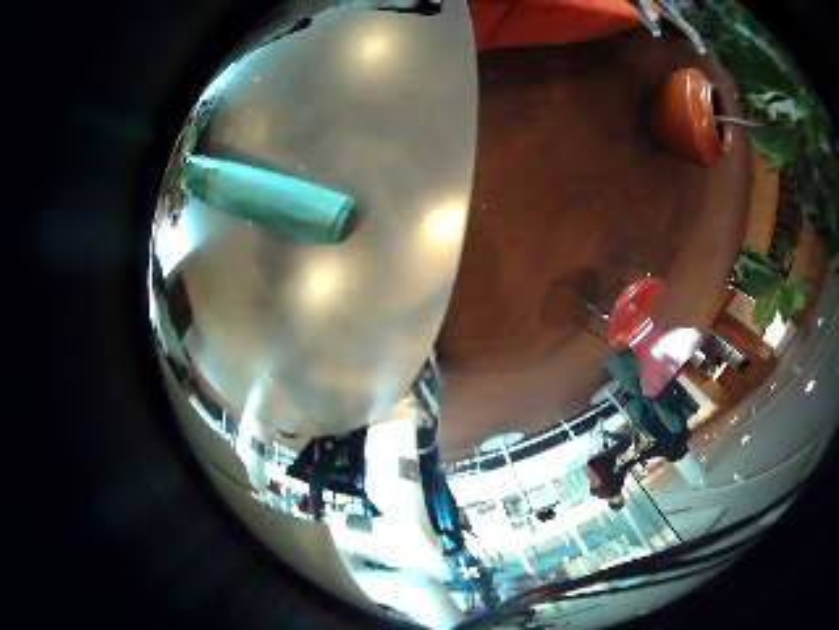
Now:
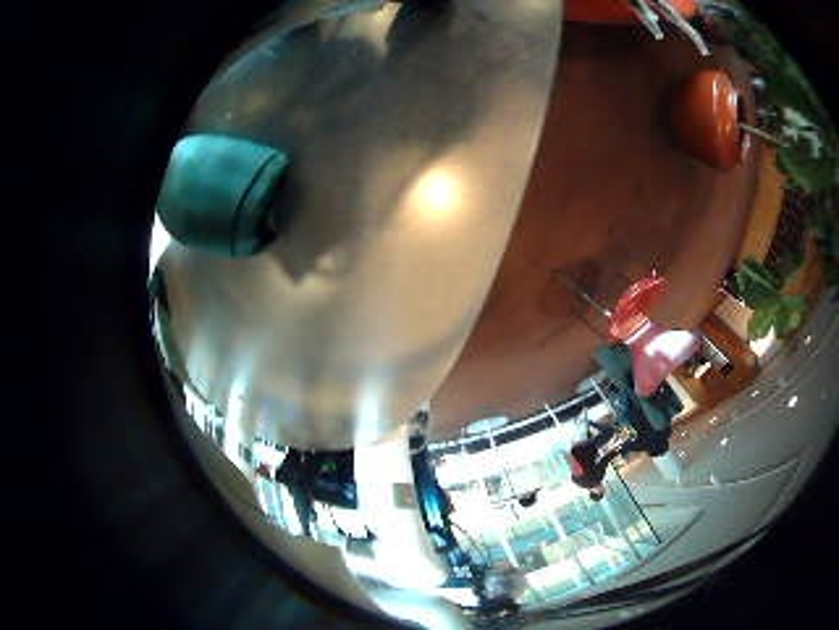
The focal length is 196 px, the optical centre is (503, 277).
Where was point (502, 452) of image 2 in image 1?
[518, 469]
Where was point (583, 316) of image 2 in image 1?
[588, 326]
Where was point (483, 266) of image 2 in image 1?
[447, 252]
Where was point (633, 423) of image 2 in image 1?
[649, 429]
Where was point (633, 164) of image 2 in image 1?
[619, 173]
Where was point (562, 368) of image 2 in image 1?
[573, 380]
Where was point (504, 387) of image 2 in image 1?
[516, 401]
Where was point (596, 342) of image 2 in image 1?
[605, 351]
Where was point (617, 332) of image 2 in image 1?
[620, 335]
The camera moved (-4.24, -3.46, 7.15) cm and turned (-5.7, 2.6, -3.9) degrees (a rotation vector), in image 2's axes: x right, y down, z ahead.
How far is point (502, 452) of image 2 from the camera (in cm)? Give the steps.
In image 1: (518, 469)
Lens distortion: too large to triangulate
Depth by eye ≈ 226.8 cm
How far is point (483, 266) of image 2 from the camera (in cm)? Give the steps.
In image 1: (447, 252)
Lens distortion: small
Corrected for the turn = (447, 252) rotated by (5.7, -2.6, 3.9) degrees = (439, 227)
Disparity in x = 439 - 483 = -44 px
Pixels from centre = 439 - 503 = -64 px
Depth = (focal length · move right - pixels from centre · move ahead) / disparity = (196 · (-4.24) - (-64) · 7.15) / (-44) = (-831.04 - (-457.6)) / (-44) = -373.44 / (-44) = 8.5 cm
